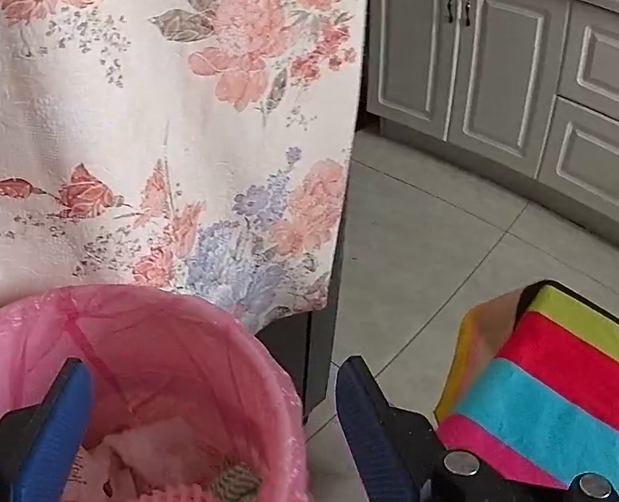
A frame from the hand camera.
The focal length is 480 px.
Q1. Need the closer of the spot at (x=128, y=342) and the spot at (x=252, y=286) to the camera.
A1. spot at (x=128, y=342)

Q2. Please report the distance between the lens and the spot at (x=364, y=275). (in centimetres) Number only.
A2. 135.9

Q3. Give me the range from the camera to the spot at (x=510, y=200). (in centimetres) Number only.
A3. 166.8

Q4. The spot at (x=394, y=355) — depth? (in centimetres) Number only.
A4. 114.1

